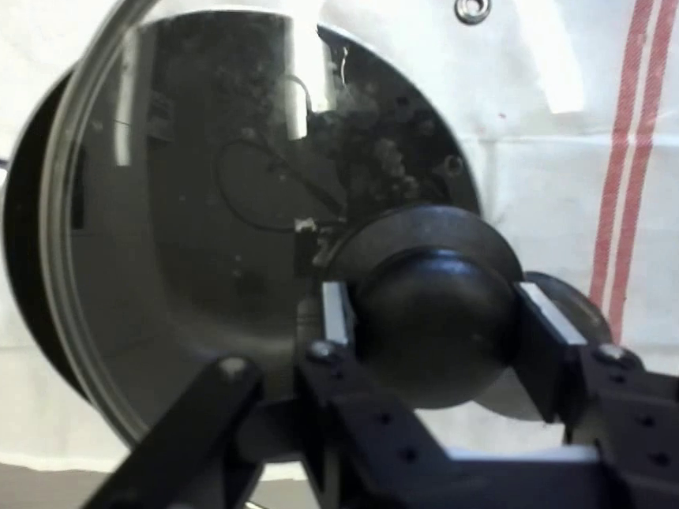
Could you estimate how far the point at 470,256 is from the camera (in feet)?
0.549

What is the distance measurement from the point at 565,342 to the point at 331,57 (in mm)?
110

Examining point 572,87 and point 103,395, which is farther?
point 572,87

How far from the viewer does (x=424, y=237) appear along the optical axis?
17.4 centimetres

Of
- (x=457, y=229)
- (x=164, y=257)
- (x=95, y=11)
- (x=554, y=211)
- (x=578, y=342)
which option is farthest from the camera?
(x=554, y=211)

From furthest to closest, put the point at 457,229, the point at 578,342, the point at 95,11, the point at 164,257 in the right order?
the point at 95,11, the point at 164,257, the point at 457,229, the point at 578,342

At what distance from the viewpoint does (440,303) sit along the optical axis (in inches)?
6.31

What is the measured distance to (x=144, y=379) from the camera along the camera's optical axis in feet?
0.684

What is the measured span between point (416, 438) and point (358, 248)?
0.089 m

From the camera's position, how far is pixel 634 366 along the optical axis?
12.5cm

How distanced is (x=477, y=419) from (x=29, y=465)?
38.5 centimetres

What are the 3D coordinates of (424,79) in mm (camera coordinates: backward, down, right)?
(-366, -110, 53)

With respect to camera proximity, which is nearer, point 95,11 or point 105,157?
point 105,157

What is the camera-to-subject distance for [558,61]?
36.1 cm

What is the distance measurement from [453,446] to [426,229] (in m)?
0.347

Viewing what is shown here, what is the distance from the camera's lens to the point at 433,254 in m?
0.167

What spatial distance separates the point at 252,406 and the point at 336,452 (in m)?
0.019

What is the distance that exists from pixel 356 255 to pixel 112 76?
0.098 meters

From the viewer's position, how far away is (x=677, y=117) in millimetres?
373

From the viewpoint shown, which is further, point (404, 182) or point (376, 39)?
point (376, 39)

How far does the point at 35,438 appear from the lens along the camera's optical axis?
485mm

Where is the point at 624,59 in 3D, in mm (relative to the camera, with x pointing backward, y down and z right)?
(-361, -119, 174)

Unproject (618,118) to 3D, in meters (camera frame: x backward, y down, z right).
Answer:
(-0.373, -0.086, 0.176)
